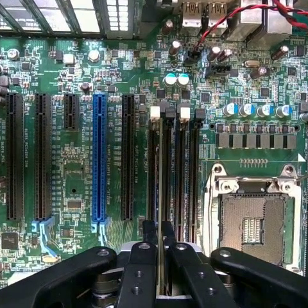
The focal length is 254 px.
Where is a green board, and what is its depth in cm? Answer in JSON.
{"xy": [74, 160], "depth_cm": 18.7}
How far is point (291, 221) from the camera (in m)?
0.19
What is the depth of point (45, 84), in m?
0.18
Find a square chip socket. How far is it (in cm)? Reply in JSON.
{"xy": [253, 221], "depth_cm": 19.2}
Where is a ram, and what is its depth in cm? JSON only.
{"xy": [160, 174], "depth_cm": 18.0}
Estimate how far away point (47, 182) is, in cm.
18.2
